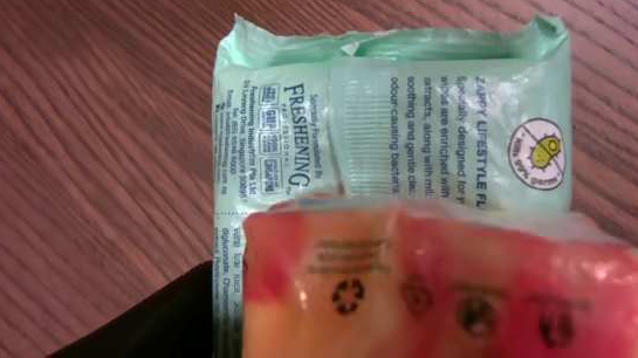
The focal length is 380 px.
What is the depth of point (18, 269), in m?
0.195
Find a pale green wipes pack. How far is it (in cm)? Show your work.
Location: (405, 112)
Opposite edges: (214, 187), (570, 187)
Span in pixels = 570 − 214 = 356 px
Real span ≈ 6.9 cm
Distance = focal length × real span ÷ span in pixels = 380 × 6.9 ÷ 356 = 7.4 cm
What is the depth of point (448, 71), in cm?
7.1
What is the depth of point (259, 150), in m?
0.073
